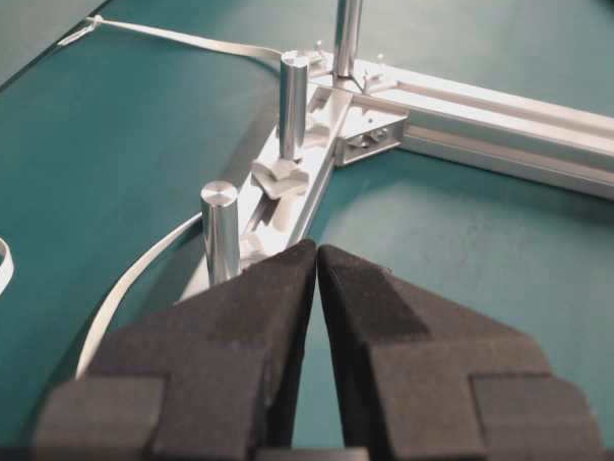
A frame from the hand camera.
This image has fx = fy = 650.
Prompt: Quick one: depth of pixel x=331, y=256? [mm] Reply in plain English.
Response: Approximately 145 millimetres.

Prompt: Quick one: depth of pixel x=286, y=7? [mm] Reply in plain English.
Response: Approximately 450 millimetres.

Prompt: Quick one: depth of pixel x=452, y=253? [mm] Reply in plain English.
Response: Approximately 303 millimetres.

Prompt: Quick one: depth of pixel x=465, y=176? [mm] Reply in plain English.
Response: Approximately 340 millimetres.

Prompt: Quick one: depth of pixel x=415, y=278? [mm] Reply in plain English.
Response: Approximately 291 millimetres.

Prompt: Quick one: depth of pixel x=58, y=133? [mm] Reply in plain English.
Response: Approximately 341 millimetres.

